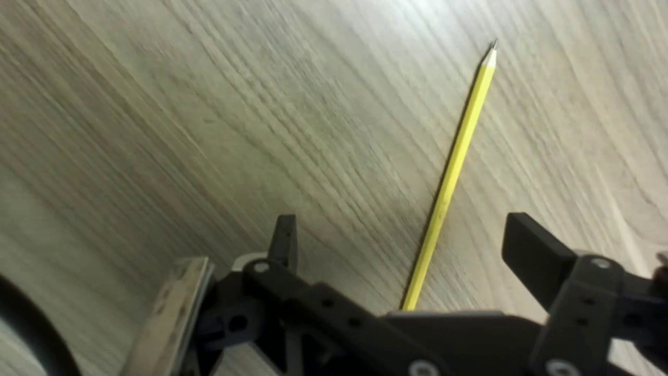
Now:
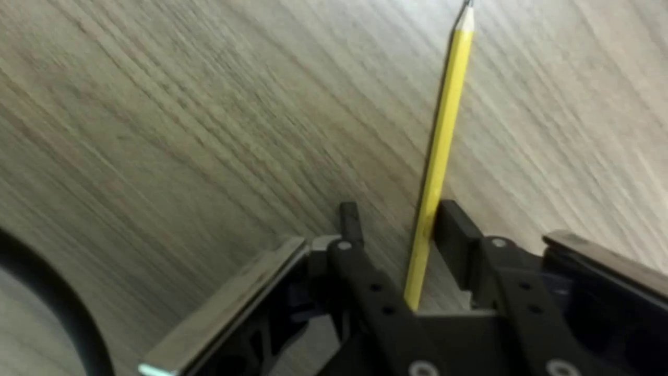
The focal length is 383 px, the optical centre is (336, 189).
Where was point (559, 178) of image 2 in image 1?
[540, 182]
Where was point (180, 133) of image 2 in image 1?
[256, 121]
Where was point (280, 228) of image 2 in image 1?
[326, 204]
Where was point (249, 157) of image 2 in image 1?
[309, 145]
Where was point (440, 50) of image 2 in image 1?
[467, 78]
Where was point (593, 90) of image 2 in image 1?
[571, 119]
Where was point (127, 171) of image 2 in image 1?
[207, 148]
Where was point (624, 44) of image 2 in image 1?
[596, 88]
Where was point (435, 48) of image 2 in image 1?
[463, 77]
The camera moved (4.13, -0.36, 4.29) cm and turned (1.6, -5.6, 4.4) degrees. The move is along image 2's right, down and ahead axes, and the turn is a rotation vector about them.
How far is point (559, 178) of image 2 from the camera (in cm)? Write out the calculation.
Same point in image 1: (540, 182)
Lens distortion: small
Corrected for the turn = (540, 182) rotated by (-1.6, 5.6, -4.4) degrees = (590, 175)
Shift in x = 590 − 559 = 31 px
Pixels from centre = 590 − 336 = 254 px
Depth = (focal length × move right − pixels from centre × move ahead) ÷ shift = (383 × 4.13 − 254 × 4.29) ÷ 31 = (1581.79 − 1089.66) ÷ 31 = 492.13 ÷ 31 = 15.9 cm
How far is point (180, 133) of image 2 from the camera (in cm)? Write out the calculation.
Same point in image 1: (256, 121)
Lens distortion: small
Corrected for the turn = (256, 121) rotated by (-1.6, 5.6, -4.4) degrees = (290, 138)
Shift in x = 290 − 180 = 110 px
Pixels from centre = 290 − 336 = -46 px
Depth = (focal length × move right − pixels from centre × move ahead) ÷ shift = (383 × 4.13 − (-46) × 4.29) ÷ 110 = (1581.79 − (-197.34)) ÷ 110 = 1779.13 ÷ 110 = 16.2 cm
